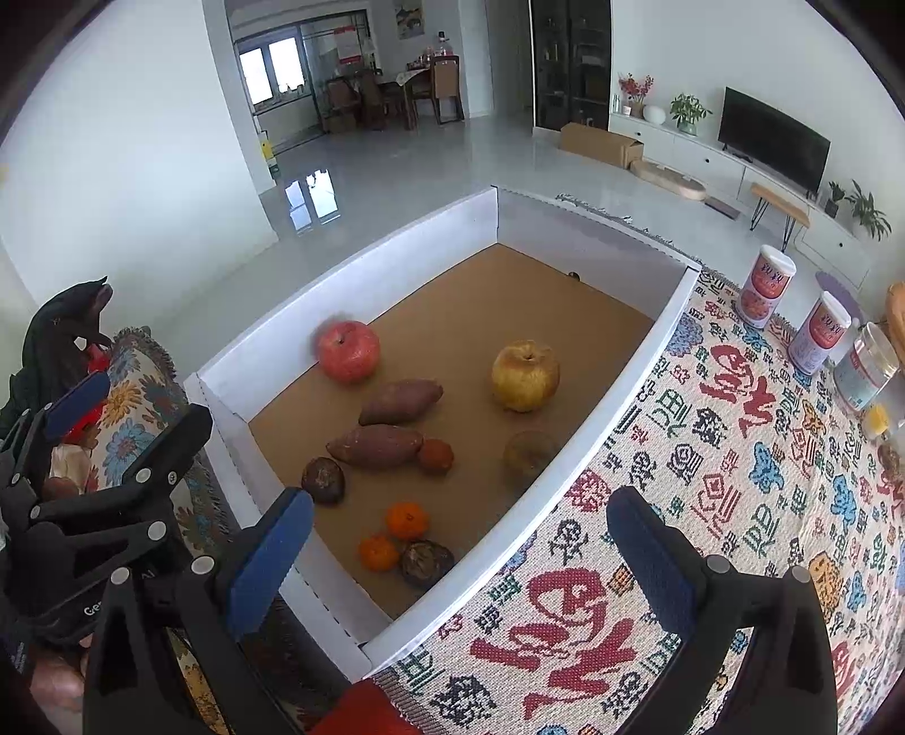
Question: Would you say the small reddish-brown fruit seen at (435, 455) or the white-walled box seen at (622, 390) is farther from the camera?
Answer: Between the small reddish-brown fruit seen at (435, 455) and the white-walled box seen at (622, 390), the one lying at greater depth is the small reddish-brown fruit.

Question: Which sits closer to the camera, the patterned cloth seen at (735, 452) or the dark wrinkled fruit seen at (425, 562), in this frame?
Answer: In the comparison between the patterned cloth seen at (735, 452) and the dark wrinkled fruit seen at (425, 562), the closer to the camera is the dark wrinkled fruit.

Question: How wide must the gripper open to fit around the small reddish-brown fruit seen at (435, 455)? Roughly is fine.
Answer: To fit around the small reddish-brown fruit seen at (435, 455), the fingers should spread 30 mm.

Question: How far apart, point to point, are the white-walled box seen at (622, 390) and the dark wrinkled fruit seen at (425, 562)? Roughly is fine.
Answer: The white-walled box seen at (622, 390) and the dark wrinkled fruit seen at (425, 562) are 191 mm apart.

